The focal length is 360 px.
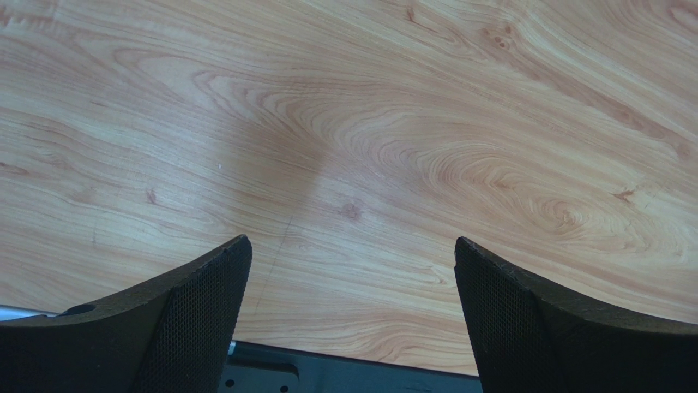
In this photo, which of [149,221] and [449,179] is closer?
[149,221]

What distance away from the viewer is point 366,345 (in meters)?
0.29

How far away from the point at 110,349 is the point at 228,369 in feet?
0.71

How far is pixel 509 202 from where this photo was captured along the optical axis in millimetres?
294

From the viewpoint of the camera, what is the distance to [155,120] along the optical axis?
21.4 cm

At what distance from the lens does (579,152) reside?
0.30m

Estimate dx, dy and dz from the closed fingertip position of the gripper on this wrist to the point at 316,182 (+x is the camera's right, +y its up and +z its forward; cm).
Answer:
(-2.5, 3.1, 9.9)

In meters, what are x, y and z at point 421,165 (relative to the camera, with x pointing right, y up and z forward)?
(0.051, 0.026, 0.266)

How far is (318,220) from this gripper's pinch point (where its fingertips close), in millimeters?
108

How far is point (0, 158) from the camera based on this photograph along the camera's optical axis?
0.649 feet

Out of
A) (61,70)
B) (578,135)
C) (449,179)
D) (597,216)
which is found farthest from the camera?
(597,216)

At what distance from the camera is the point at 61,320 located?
0.207 ft

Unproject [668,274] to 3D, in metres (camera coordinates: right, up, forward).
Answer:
(0.329, -0.078, 0.366)

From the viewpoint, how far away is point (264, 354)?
0.27 m

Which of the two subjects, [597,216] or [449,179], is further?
[597,216]

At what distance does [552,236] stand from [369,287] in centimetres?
17.3

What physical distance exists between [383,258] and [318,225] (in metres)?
0.06

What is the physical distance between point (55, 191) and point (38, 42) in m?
0.08

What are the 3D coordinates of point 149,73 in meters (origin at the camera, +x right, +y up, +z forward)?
(-0.121, 0.075, 0.208)

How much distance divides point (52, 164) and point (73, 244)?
0.163ft

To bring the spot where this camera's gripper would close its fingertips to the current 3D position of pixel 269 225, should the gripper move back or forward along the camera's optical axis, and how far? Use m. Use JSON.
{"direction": "forward", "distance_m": 0.097}

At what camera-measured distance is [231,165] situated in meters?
0.23

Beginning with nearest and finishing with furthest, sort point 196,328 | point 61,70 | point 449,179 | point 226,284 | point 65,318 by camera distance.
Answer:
1. point 65,318
2. point 196,328
3. point 226,284
4. point 61,70
5. point 449,179

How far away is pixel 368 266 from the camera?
10.75 inches

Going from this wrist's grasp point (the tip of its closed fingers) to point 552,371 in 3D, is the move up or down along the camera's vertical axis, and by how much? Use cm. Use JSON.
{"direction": "down", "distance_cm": 1.8}

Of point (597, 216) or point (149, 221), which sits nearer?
point (149, 221)
